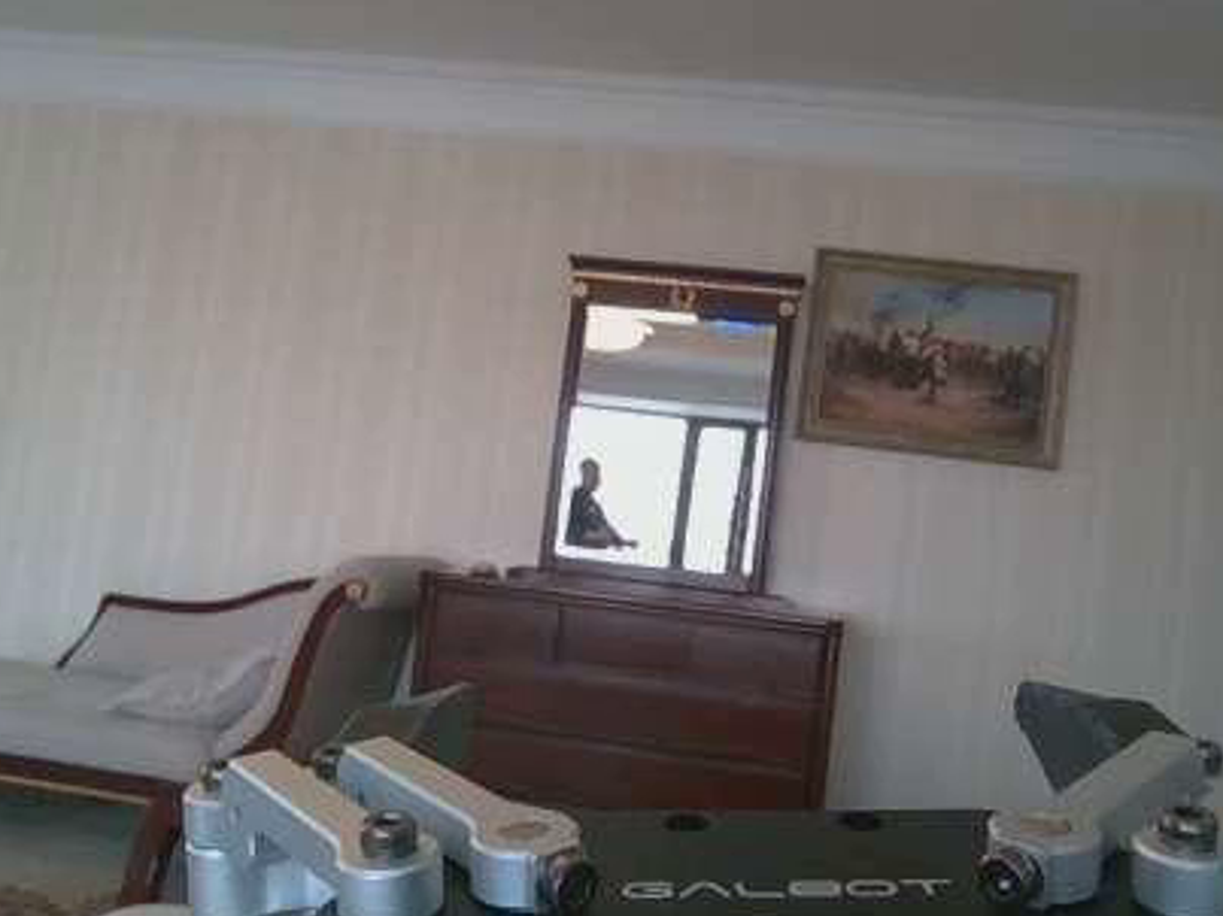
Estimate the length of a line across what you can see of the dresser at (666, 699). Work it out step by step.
Real size ≈ 112.9 cm
Endpoints: (413, 673), (830, 717)
Size in pixels = √((830 - 413)² + (717 - 673)²) = 419 px
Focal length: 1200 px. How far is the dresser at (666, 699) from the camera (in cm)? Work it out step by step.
Distance = focal length · real size / size in pixels = 1200 · 112.9 / 419 = 323.3 cm
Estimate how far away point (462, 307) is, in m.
3.835
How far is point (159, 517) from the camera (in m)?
3.865
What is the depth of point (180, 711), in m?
3.138
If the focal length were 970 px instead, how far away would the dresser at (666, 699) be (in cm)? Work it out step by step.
Distance = focal length · real size / size in pixels = 970 · 112.9 / 419 = 261.4 cm
